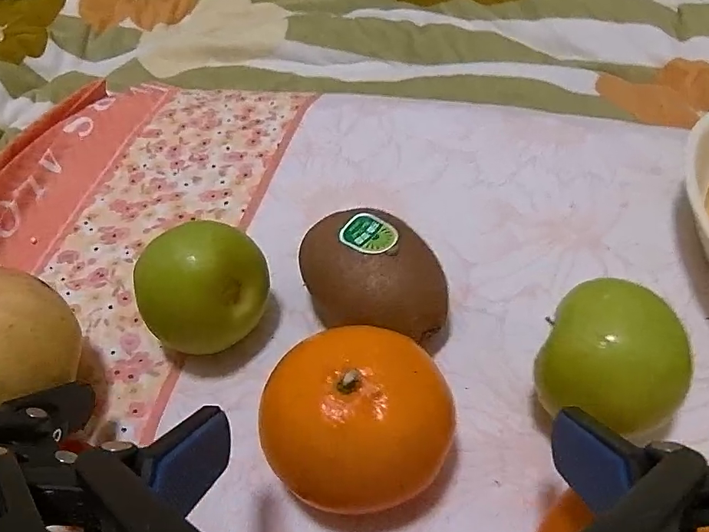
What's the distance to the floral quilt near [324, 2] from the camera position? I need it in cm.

It's about 81.9cm away.

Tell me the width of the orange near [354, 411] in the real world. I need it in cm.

6.0cm or so.

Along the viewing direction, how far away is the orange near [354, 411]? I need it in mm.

The camera is 160mm from the orange near [354, 411].

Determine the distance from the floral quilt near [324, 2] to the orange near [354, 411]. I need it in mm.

Straight line: 813mm.

